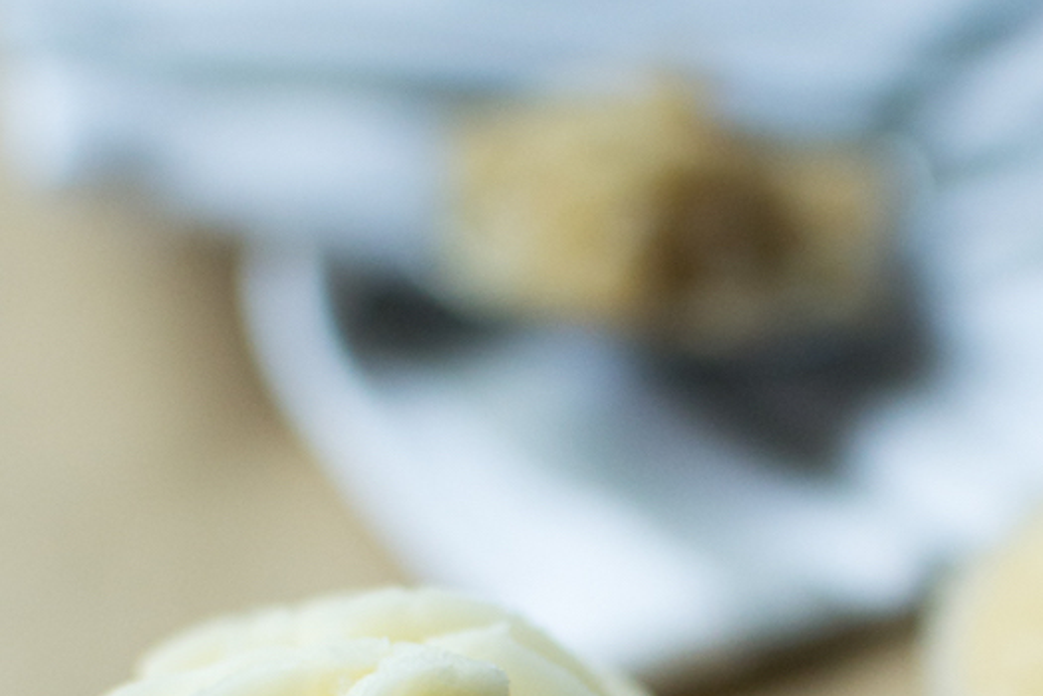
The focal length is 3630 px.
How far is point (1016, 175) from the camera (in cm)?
38.7
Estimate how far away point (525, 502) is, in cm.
34.7
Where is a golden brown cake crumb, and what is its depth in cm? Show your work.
Location: (660, 221)
Edge pixels: (455, 193), (889, 249)
Size in the image = sqrt((889 - 455)**2 + (249 - 193)**2) = 438 px
Actual size ~ 4.3 cm
Depth = focal length * actual size / size in the image = 3630 * 4.3 / 438 = 35.6 cm
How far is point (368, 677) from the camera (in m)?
0.236
